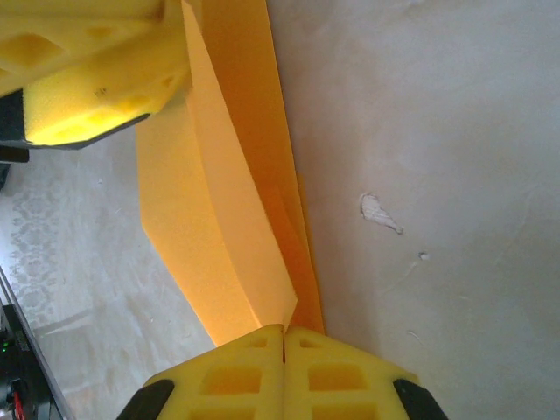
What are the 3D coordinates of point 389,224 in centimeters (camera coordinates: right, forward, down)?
(2.5, 7.8, 0.2)

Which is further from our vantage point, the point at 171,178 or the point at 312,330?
the point at 171,178

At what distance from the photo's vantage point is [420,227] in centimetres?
7.3

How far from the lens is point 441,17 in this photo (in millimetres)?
70

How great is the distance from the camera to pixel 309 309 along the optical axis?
9.1 cm

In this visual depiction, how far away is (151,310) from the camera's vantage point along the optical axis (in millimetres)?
160

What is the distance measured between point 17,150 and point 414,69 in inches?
5.43

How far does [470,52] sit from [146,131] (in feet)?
0.443

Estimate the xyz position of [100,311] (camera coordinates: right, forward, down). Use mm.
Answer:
(-110, 208, 60)

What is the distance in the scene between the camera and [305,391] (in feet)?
0.197

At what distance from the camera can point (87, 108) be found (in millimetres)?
101

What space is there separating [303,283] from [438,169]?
0.044 meters

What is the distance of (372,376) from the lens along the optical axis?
0.211 ft

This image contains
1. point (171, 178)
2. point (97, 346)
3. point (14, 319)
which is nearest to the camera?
point (171, 178)

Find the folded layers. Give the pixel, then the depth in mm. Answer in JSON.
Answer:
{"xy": [219, 192], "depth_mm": 117}

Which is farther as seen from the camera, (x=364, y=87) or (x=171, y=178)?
(x=171, y=178)

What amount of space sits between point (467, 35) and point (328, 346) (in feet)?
0.230

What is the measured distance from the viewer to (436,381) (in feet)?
0.234
